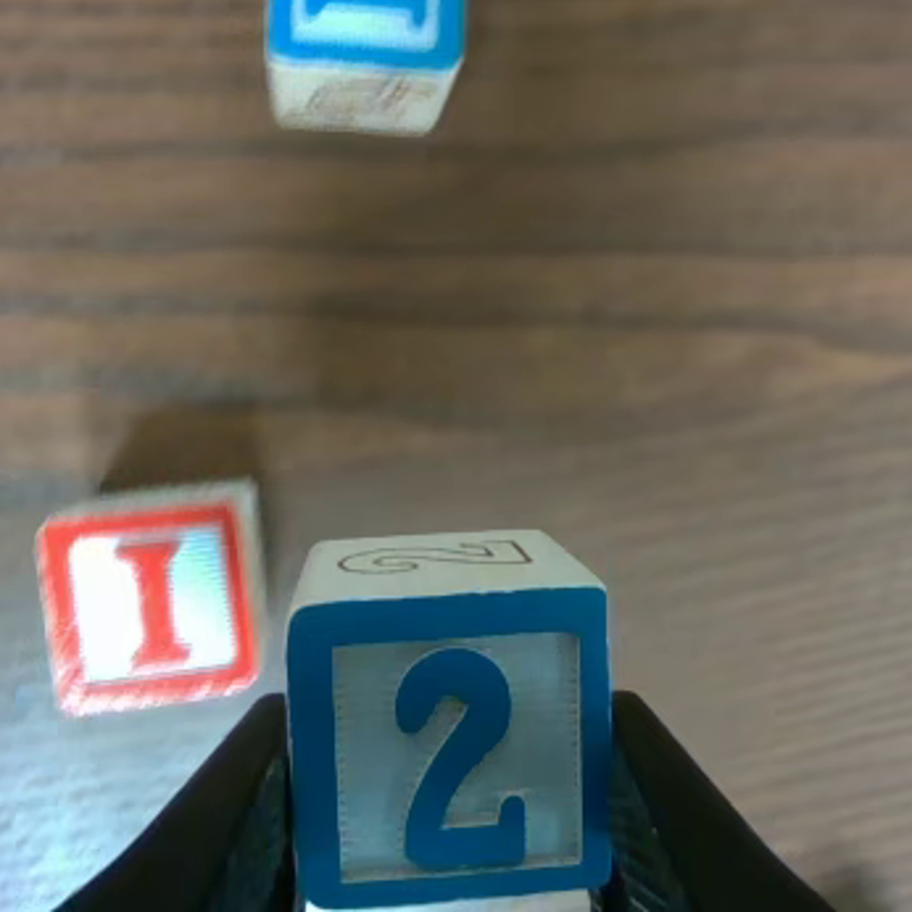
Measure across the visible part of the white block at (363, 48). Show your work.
True span ≈ 3.0 cm
Opposite edges: (267, 48), (462, 48)
Span in the image = 462 - 267 = 195 px
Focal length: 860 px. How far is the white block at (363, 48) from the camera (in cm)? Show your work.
Depth = focal length × true span / span in the image = 860 × 3.0 / 195 = 13.2 cm
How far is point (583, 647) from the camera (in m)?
0.079
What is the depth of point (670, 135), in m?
0.170
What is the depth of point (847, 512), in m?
0.178
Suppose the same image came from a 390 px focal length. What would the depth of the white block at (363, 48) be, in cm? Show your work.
Depth = focal length × true span / span in the image = 390 × 3.0 / 195 = 6.0 cm
